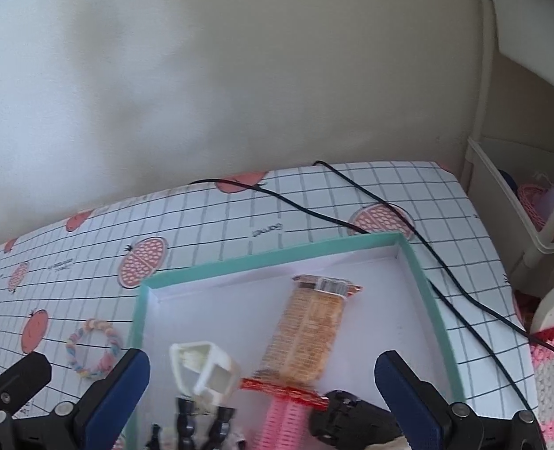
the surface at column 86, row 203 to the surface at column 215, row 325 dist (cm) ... 44.8
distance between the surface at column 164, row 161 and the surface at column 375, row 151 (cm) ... 33.5
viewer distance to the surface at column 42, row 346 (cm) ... 21.8
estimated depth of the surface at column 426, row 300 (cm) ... 17.4
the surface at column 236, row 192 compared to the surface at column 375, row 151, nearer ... surface at column 236, row 192
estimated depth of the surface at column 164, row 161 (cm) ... 41.6
